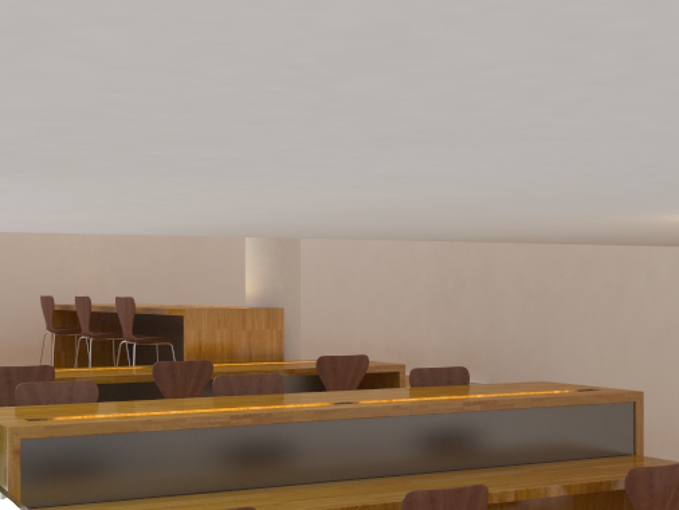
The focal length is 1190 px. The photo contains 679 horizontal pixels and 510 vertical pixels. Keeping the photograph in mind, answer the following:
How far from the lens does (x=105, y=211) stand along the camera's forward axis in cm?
188

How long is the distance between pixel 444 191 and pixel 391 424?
3.80 metres

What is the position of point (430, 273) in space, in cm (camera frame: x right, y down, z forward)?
(76, 15, 1006)

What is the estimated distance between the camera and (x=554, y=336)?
8.69 metres

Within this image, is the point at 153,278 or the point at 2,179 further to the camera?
the point at 153,278

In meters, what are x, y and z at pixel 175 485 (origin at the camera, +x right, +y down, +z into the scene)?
(-0.66, 0.92, 4.71)

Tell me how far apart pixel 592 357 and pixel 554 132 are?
299 inches

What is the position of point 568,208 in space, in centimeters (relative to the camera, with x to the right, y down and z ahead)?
(35, -7, 186)

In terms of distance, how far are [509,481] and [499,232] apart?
2692 millimetres

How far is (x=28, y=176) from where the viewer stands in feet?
4.26

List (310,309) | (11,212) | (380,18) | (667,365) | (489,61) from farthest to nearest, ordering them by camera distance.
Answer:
1. (310,309)
2. (667,365)
3. (11,212)
4. (489,61)
5. (380,18)

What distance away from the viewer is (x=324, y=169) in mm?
1242

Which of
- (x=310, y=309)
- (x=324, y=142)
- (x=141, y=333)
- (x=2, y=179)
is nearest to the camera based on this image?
(x=324, y=142)

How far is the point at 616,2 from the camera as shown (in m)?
0.53

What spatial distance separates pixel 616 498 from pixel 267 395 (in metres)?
1.77

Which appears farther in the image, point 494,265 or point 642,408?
point 494,265

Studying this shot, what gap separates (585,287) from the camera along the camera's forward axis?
27.6 ft

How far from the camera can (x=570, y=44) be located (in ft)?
2.02

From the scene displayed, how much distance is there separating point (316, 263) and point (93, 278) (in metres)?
2.19

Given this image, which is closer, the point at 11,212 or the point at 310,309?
the point at 11,212

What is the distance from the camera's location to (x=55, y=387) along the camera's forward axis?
17.6 ft

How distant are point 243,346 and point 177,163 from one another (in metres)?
7.25

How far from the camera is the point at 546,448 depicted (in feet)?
18.6
